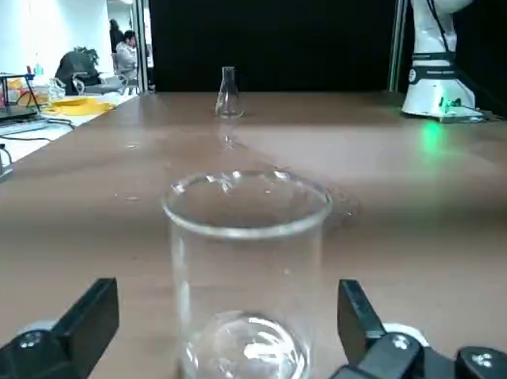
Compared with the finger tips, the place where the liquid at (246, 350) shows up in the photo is lower.
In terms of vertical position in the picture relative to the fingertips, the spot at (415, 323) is further down.
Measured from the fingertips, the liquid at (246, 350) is 0.090 meters away.
